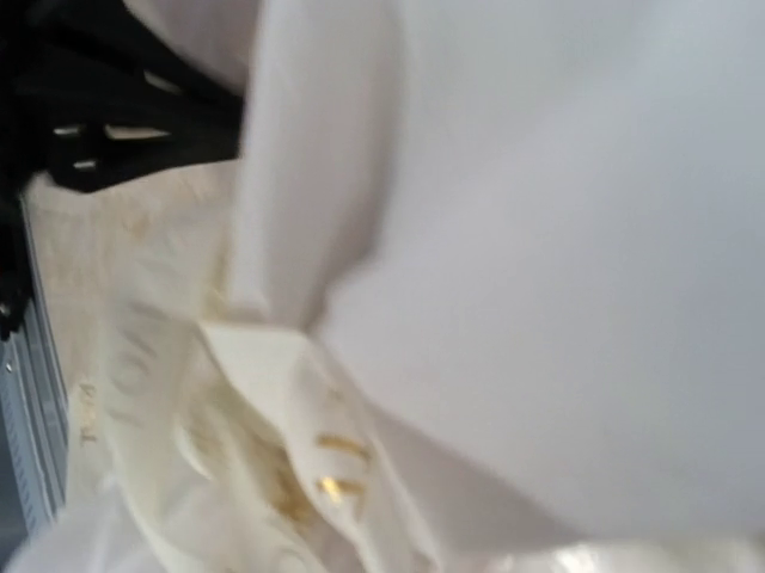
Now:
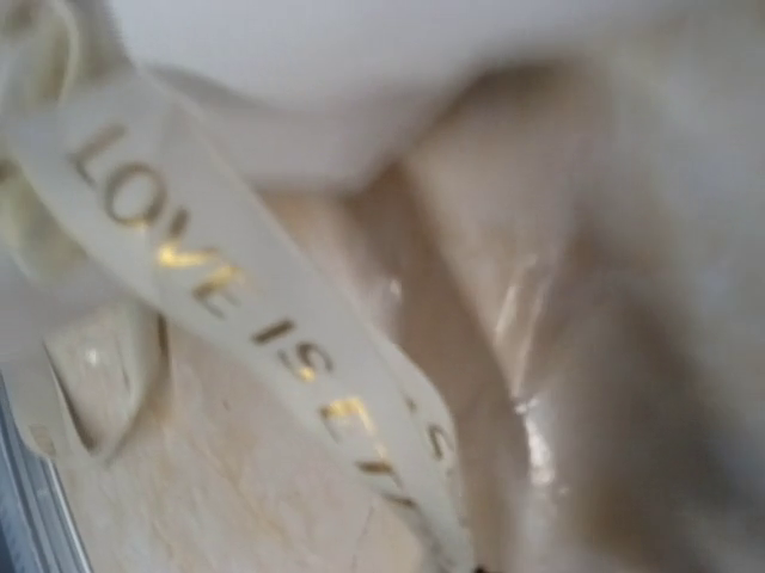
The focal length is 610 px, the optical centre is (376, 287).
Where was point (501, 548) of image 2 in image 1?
out of view
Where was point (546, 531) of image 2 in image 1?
out of view
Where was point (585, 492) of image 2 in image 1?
out of view
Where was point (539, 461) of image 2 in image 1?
out of view
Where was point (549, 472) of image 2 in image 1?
out of view
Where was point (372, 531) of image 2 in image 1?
out of view
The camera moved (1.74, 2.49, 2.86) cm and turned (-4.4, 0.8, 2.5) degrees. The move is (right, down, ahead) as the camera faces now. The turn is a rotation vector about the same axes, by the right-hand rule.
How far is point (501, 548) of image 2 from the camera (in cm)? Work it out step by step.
Match in image 1: out of view, so can't triangulate
Estimated depth: about 12.0 cm
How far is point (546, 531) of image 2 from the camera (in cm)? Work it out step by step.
Match in image 1: out of view, so can't triangulate
Estimated depth: about 11.3 cm
